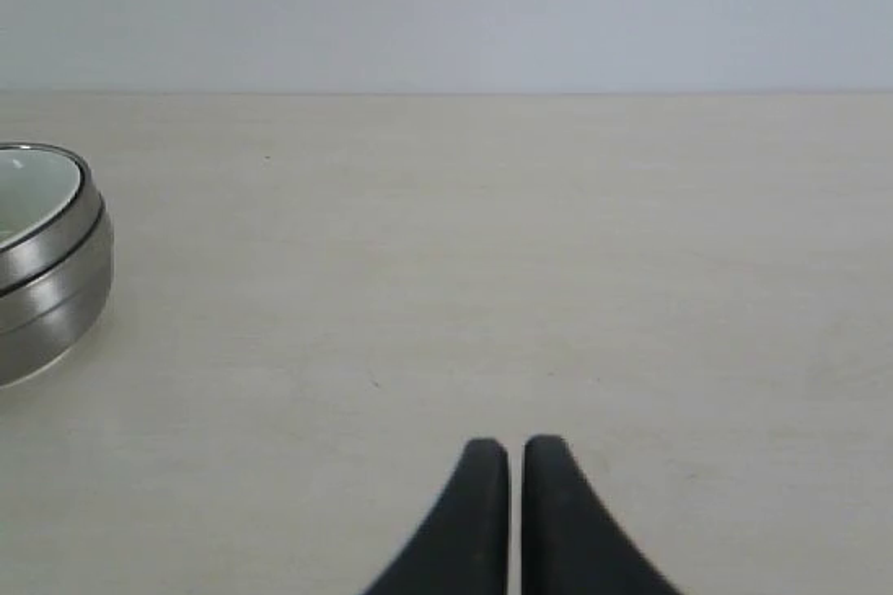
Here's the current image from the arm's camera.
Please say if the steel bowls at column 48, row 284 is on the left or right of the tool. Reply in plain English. Left, as far as I can tell.
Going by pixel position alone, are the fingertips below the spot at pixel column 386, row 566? No.
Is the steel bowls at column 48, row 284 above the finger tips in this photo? Yes.
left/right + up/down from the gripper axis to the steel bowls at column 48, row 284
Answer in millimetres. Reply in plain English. Move 208 millimeters left and 57 millimeters down.
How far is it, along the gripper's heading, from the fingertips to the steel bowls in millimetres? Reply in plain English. About 241 millimeters, forward only.
